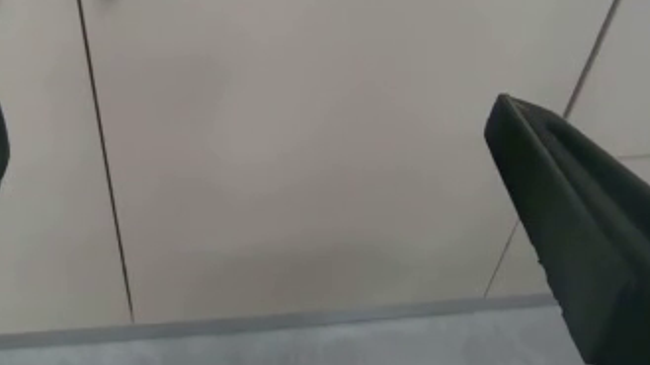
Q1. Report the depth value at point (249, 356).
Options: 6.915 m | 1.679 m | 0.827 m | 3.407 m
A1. 0.827 m

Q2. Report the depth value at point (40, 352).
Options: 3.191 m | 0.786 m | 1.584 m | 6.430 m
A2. 0.786 m

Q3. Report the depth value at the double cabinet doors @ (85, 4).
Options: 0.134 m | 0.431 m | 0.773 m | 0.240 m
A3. 0.431 m

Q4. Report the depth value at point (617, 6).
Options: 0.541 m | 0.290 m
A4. 0.541 m

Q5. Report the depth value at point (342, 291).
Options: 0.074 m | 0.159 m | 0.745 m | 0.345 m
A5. 0.745 m

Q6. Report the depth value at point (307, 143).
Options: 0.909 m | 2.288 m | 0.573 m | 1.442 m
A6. 0.573 m

